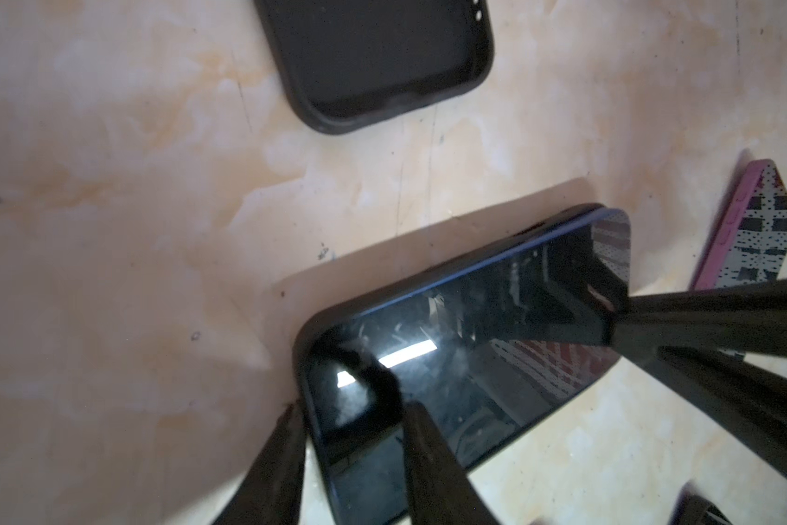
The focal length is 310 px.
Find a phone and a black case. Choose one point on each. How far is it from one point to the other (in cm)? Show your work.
Phone: pixel (468, 330), depth ≈ 11.1 cm
Black case: pixel (379, 38), depth ≈ 9.8 cm
Gap across the image ≈ 9.4 cm
Depth gap = 11.1 - 9.8 = 1.3 cm
Distance = √(gap across the image² + depth gap²) = √(9.4² + 1.3²) = 9.5 cm
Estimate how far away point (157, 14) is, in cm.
7.8
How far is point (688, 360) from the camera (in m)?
0.136
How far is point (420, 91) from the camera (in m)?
0.104
